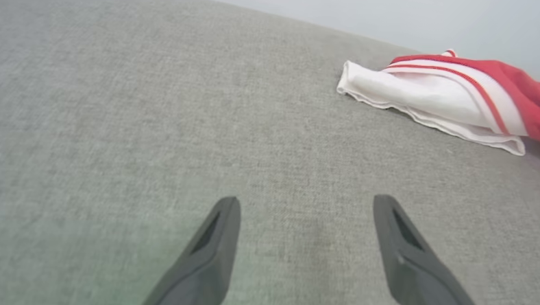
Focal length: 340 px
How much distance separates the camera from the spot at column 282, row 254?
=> 0.137 m.
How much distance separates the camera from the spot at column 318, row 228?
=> 0.147 m.
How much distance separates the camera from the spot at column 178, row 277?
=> 0.075 m.
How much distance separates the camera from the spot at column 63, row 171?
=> 0.150 m.
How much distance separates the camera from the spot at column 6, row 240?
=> 0.127 m.
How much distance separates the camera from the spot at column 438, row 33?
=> 0.477 m.
